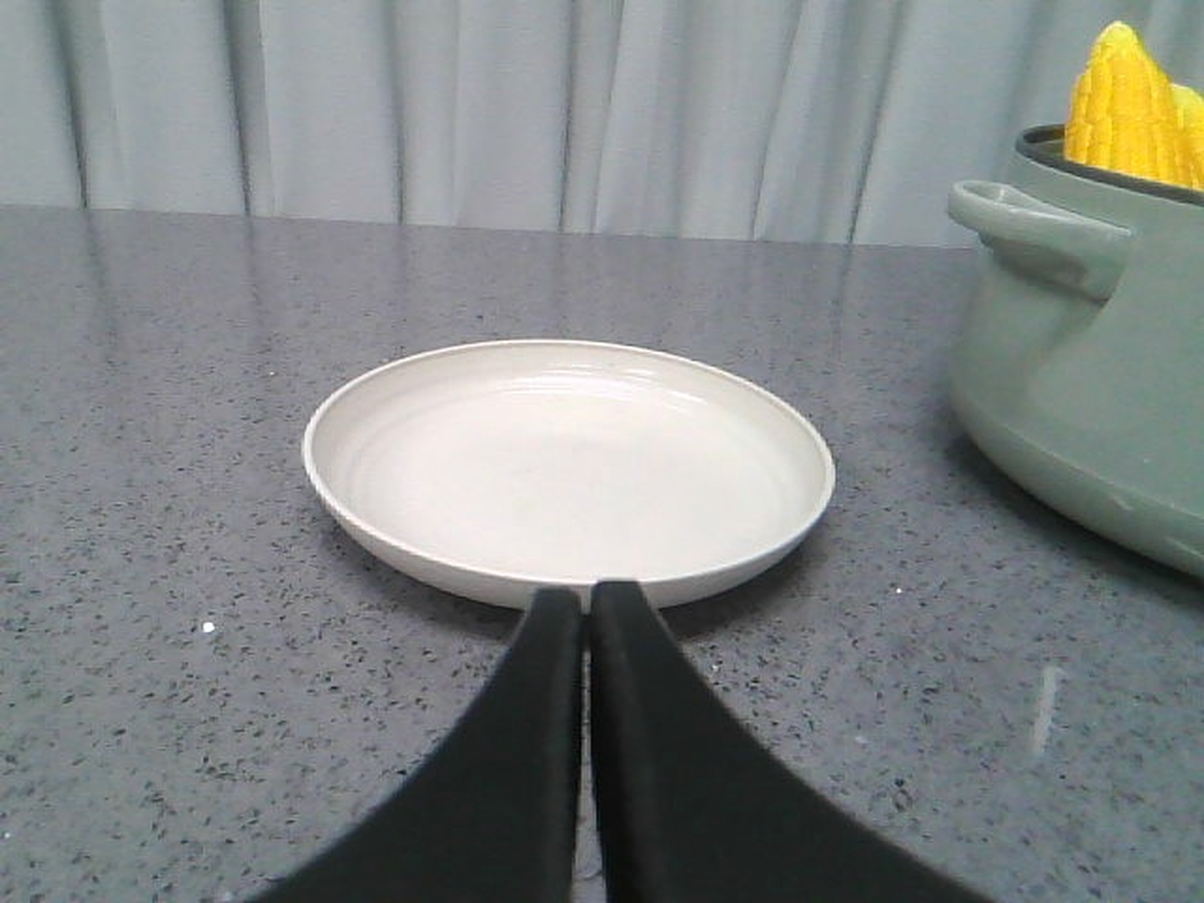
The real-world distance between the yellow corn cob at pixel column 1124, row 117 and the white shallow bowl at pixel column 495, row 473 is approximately 29.4 cm.
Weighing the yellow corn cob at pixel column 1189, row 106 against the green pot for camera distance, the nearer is the green pot.
